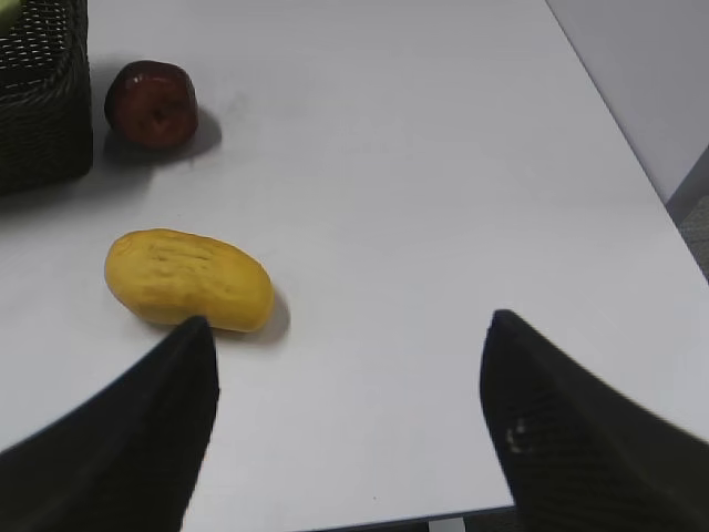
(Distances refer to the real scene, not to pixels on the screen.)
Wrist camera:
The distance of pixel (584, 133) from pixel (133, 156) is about 0.385m.
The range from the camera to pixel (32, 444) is 0.071m.
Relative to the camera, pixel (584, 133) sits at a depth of 0.473m.
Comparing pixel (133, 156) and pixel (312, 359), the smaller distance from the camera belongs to pixel (312, 359).
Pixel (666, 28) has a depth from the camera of 0.422m.
